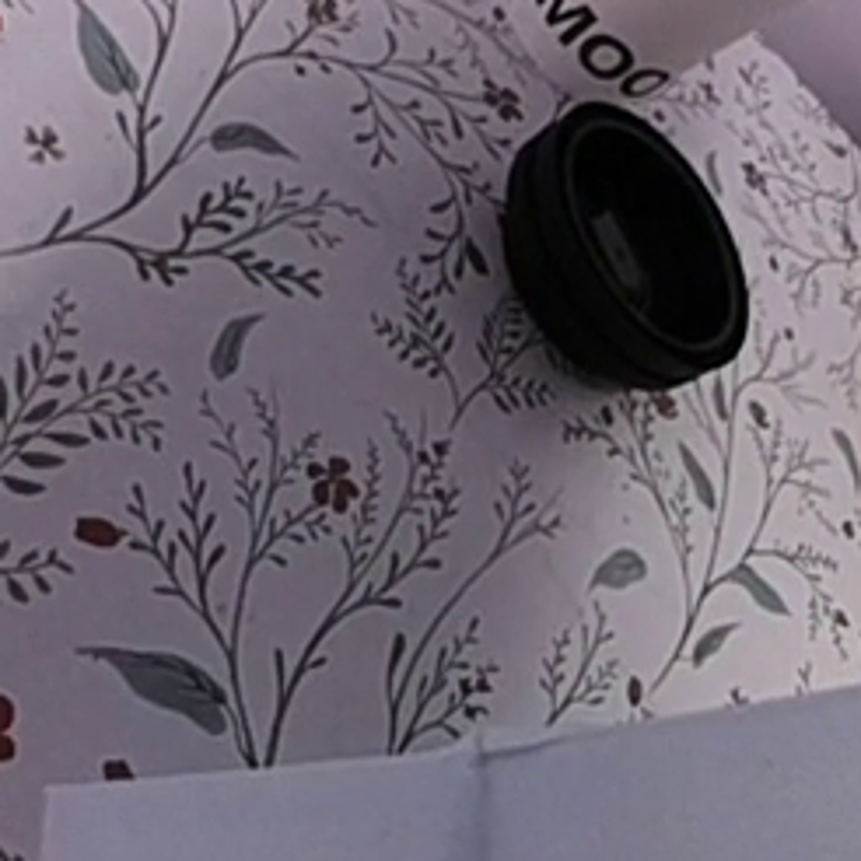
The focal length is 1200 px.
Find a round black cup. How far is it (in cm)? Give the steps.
Position in the image: (589, 264)
Opposite edges: (554, 123), (684, 383)
Apparent size = √((684 − 554)² + (383 − 123)²) = 291 px
Actual size ≈ 8.4 cm
Distance from the camera = focal length × actual size / apparent size = 1200 × 8.4 / 291 = 34.6 cm
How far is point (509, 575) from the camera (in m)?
0.30
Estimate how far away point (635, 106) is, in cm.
46.7
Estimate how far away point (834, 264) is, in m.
0.54
